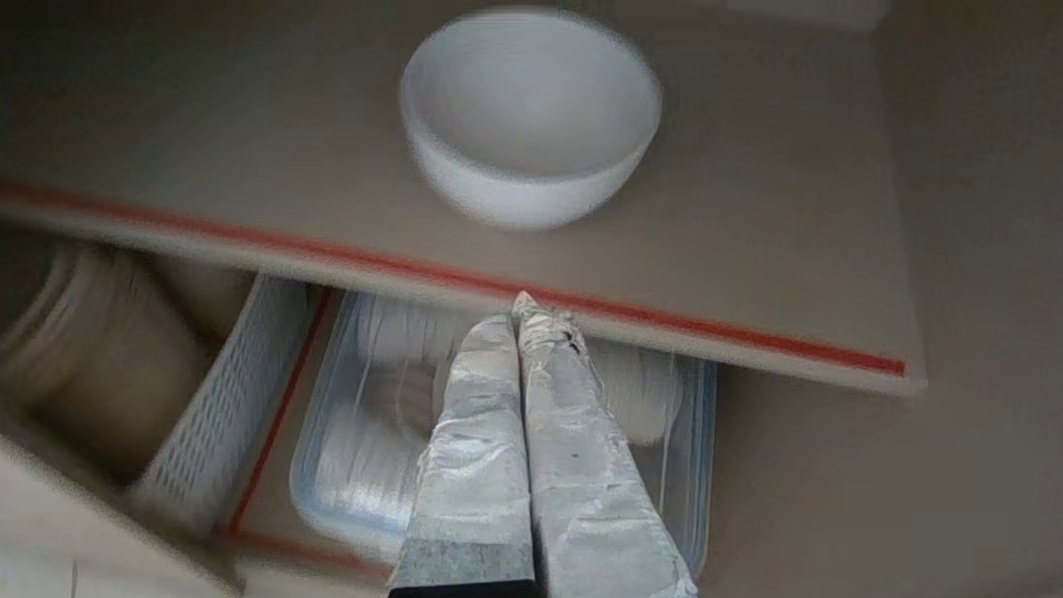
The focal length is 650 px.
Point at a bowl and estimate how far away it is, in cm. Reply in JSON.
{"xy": [529, 91], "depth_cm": 35.5}
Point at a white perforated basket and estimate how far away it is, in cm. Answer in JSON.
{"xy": [192, 478], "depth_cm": 55.5}
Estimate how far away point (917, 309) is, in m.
0.312
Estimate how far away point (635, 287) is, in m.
0.329
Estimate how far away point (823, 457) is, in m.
0.370
